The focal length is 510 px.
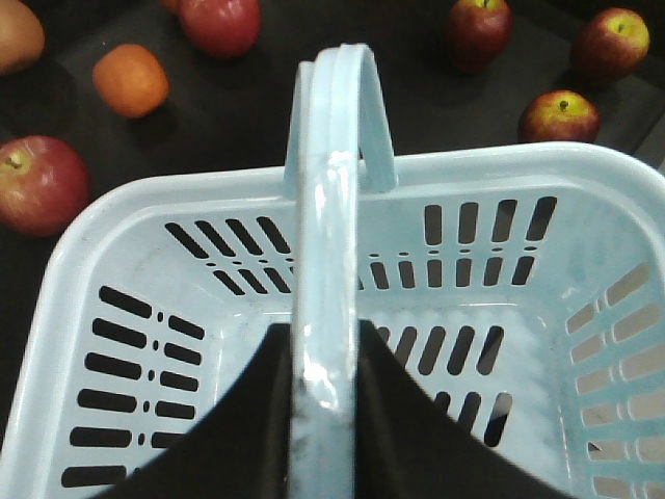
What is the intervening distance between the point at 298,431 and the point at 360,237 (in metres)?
0.182

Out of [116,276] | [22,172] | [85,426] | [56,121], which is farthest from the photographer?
[56,121]

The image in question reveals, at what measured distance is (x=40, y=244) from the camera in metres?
0.520

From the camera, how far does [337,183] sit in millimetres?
115

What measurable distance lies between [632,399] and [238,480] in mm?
247

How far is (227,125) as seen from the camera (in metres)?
0.593

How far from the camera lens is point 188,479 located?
0.199ft

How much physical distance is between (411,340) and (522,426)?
8.0cm

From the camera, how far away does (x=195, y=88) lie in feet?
2.039

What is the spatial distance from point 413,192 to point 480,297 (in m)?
0.133

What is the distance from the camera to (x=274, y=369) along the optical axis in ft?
0.301

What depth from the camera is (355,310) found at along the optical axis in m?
0.106

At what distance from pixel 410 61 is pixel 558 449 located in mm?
473

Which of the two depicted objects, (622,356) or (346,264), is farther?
(622,356)

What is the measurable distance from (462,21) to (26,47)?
50.0cm

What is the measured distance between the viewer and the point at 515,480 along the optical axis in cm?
6.2

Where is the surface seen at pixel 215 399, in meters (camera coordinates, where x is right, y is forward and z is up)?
(-0.073, 0.347, -0.112)

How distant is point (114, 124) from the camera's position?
0.598 metres

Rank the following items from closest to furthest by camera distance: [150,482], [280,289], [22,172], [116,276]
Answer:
[150,482] < [116,276] < [280,289] < [22,172]

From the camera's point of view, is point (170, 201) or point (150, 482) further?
point (170, 201)

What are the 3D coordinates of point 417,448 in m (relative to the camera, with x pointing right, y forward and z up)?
(0.012, 0.069, -0.029)

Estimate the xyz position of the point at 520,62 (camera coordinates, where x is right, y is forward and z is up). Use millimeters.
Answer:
(236, 626, 206)

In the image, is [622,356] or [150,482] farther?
[622,356]
